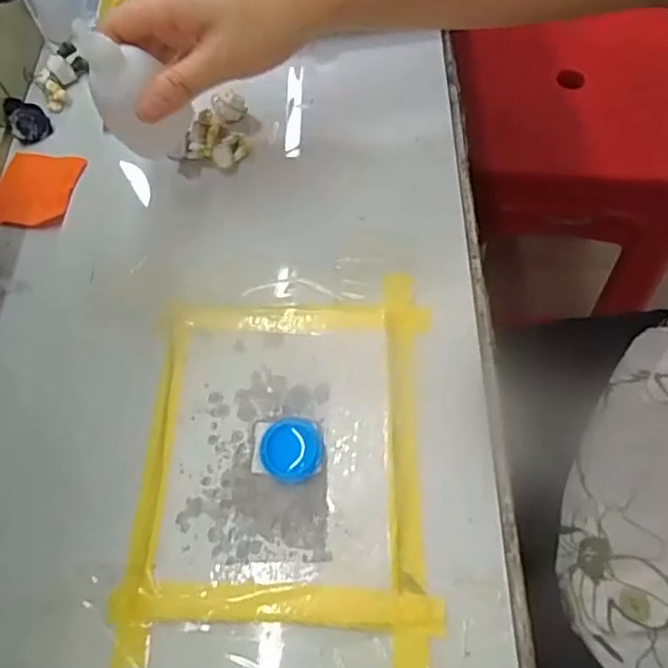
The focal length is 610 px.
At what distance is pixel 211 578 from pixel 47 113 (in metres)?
0.329

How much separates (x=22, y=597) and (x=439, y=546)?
0.191 m

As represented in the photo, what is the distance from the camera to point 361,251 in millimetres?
348

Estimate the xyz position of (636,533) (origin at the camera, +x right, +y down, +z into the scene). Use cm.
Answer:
(14.5, 9.2, 31.7)

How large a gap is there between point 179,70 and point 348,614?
26.5cm

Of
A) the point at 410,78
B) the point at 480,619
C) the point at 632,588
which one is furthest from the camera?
the point at 410,78

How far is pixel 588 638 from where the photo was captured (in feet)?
1.048

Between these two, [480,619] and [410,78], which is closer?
[480,619]

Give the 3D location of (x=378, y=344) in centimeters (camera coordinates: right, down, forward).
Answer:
(2.3, 0.3, 32.4)

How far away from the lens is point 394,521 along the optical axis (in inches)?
11.56

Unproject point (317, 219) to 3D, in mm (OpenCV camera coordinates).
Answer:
(-11, -71, 356)

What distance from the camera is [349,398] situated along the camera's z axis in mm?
315

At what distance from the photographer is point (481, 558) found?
287 mm

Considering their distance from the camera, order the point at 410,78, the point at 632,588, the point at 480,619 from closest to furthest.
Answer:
the point at 480,619 → the point at 632,588 → the point at 410,78

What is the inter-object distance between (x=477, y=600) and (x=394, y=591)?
0.035 m

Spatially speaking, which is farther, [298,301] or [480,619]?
[298,301]

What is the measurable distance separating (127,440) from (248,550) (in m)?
0.085

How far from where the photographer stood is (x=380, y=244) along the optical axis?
0.350 meters

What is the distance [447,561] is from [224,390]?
132 millimetres

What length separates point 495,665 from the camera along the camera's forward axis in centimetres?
27.4

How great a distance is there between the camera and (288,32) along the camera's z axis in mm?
303

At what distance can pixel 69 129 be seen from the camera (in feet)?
1.324
